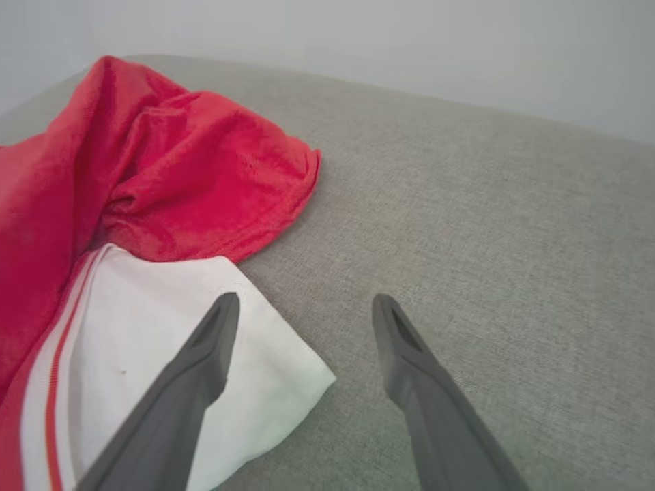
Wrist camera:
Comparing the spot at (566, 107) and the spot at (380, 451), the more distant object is the spot at (566, 107).
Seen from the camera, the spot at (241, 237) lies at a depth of 19.5 centimetres.
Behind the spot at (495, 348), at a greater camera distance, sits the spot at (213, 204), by 3.9 centimetres.
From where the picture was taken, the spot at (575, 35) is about 36.2 centimetres away.
